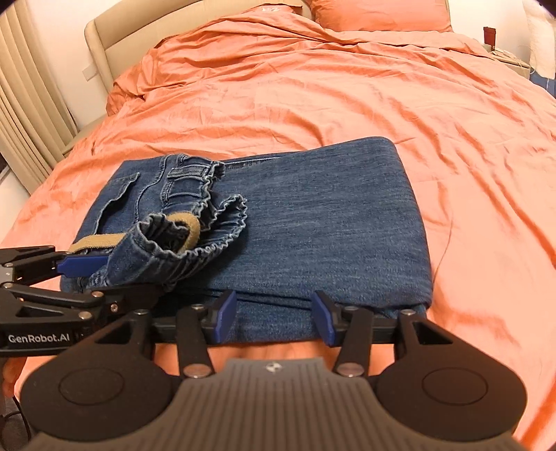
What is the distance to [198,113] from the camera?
519mm

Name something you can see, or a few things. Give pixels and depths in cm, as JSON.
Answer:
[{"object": "folded blue jeans", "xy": [312, 222], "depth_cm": 23.8}, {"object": "orange bed", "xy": [347, 97], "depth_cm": 40.7}]

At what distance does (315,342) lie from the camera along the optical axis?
179 mm

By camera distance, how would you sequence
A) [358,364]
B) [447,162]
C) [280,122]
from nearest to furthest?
[358,364], [447,162], [280,122]

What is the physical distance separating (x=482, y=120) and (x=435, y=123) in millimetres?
100

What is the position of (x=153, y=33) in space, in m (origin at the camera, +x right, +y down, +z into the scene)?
(-0.625, -1.019, 0.909)

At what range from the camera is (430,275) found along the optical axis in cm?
17.8

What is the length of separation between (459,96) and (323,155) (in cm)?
33.8

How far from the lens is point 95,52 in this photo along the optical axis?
92.4 centimetres

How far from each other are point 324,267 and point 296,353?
0.071m

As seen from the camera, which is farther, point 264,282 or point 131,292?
point 264,282

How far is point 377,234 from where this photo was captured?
20.8 cm

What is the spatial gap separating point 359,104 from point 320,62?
28.1cm

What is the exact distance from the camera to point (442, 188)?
237 mm

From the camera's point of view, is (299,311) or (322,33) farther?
(322,33)

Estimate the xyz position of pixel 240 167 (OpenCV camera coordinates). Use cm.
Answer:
(-4.8, -9.0, 33.9)

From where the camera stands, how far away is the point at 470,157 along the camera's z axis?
0.824ft

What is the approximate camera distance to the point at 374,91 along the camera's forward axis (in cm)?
40.2
